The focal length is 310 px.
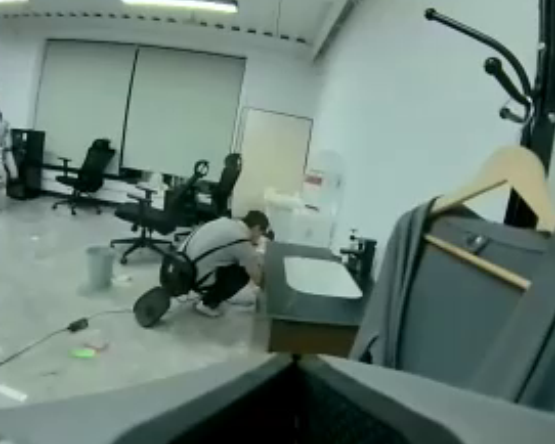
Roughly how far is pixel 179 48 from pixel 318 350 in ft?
15.761

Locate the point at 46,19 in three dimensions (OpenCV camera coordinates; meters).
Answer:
(-3.949, -3.281, 3.901)

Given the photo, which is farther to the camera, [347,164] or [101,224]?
[101,224]

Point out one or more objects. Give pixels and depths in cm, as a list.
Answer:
- black coat rack (553, 3): 26.3 cm

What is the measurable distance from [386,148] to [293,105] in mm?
3370

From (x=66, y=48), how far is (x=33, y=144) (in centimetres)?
165.0

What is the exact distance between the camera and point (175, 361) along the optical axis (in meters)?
1.677

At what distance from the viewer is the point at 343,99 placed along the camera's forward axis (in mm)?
2482

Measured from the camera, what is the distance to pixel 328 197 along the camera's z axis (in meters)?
2.159

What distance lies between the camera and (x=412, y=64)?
1203 mm

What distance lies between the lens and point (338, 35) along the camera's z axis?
3059 mm

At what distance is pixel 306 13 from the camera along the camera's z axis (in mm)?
3191

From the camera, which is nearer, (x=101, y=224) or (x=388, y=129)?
(x=388, y=129)

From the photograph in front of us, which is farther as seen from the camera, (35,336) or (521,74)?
(35,336)

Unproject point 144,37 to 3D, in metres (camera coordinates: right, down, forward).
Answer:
(-2.106, -2.807, 4.130)

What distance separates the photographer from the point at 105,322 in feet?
6.188

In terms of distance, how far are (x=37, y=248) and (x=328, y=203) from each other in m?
2.846

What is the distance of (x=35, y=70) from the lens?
410.5 centimetres
